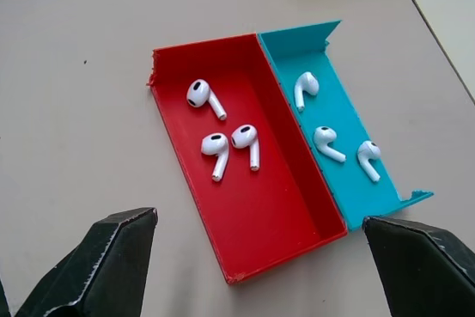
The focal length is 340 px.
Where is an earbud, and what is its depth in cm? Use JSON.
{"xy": [325, 135], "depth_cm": 24.1}
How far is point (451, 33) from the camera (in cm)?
33.0
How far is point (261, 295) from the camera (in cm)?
20.8
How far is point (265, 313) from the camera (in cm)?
20.5
